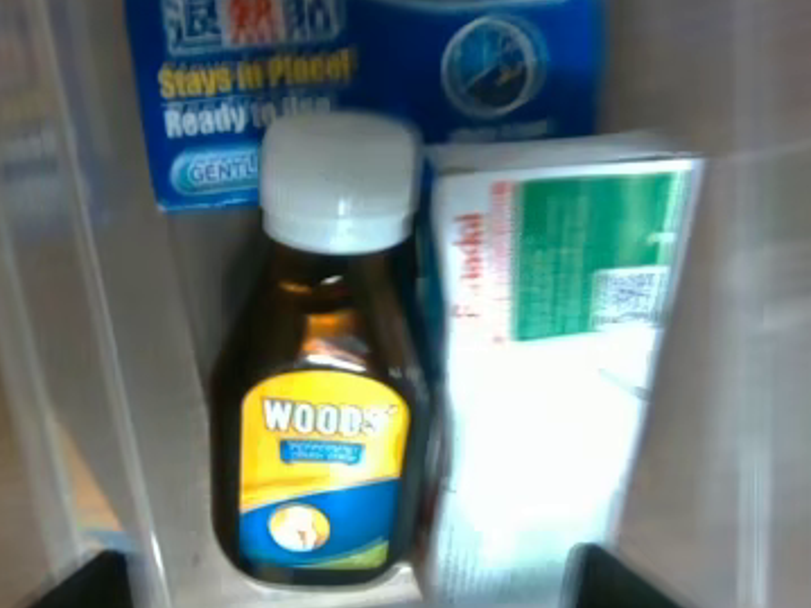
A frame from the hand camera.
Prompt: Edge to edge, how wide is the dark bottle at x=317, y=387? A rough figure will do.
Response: Somewhere near 4 cm.

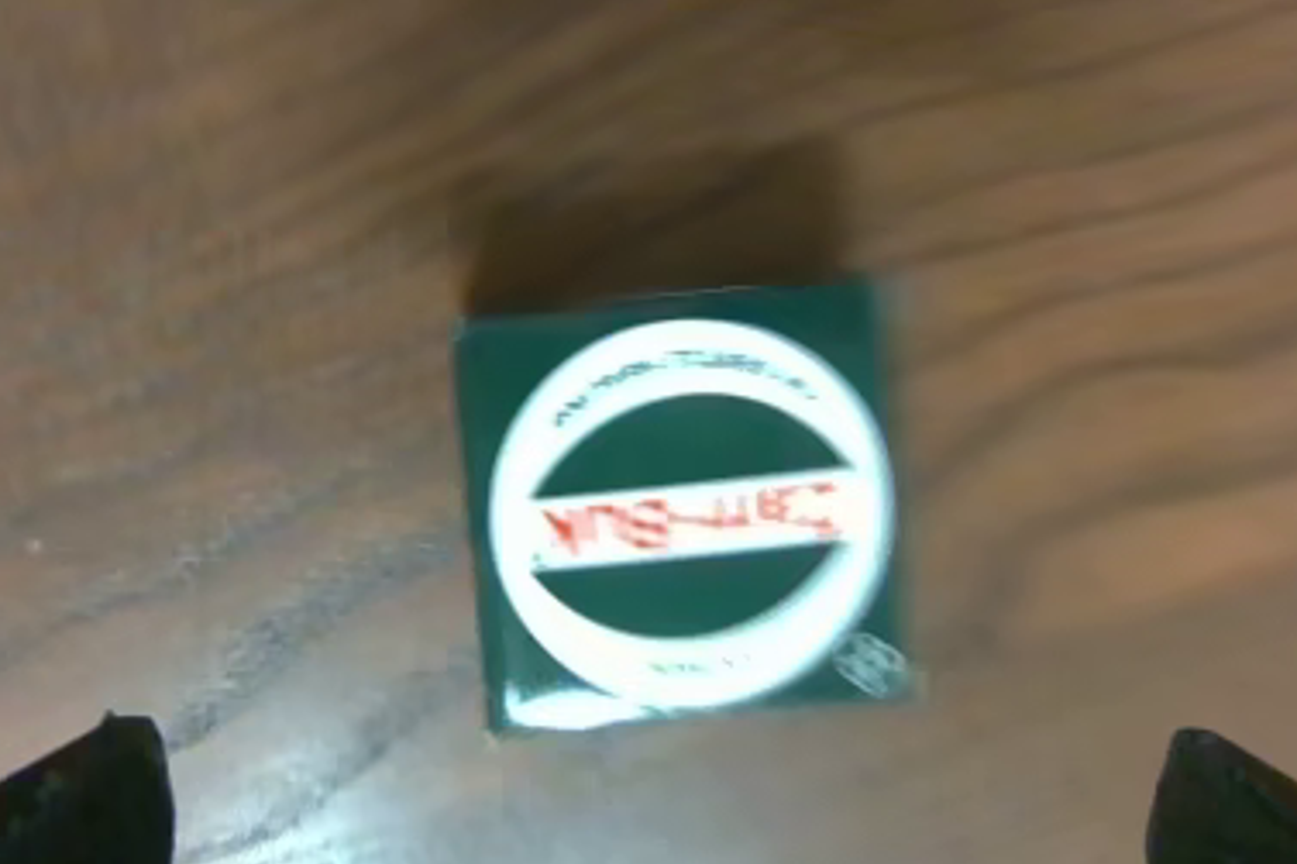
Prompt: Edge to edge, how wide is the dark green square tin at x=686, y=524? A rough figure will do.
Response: Somewhere near 6 cm.

